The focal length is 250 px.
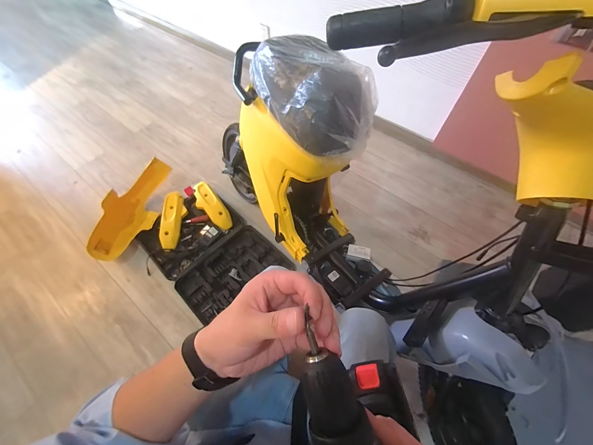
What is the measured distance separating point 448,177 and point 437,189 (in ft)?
0.471

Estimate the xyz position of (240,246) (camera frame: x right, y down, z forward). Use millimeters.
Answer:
(-260, 110, 1161)

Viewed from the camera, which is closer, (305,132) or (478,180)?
(305,132)

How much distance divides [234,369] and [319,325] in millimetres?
110

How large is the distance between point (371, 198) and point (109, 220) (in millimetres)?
1238

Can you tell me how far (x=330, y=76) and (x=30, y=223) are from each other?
146.4 cm

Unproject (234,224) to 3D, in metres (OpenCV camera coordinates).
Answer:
(-0.294, 0.007, 1.185)

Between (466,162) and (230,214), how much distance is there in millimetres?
1323

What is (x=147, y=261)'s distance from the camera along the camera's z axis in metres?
1.083

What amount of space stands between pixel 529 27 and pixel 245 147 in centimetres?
76.1

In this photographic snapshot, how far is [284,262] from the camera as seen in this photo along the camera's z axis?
1100 millimetres

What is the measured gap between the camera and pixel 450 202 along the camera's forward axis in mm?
1350

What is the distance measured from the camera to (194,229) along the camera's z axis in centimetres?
119.5

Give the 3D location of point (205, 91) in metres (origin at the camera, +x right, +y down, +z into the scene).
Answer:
(-0.680, -0.983, 1.878)

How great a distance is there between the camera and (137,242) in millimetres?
1111

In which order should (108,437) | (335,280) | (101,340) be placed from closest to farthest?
1. (108,437)
2. (335,280)
3. (101,340)

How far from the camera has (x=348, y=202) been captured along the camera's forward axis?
4.232 feet

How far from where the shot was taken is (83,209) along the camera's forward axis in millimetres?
1240

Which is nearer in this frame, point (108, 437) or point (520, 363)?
point (108, 437)

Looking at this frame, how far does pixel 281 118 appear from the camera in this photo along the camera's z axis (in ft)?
2.015

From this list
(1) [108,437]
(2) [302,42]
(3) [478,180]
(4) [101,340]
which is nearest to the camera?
(1) [108,437]

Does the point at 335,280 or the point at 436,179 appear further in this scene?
the point at 436,179

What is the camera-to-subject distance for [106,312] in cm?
97.7
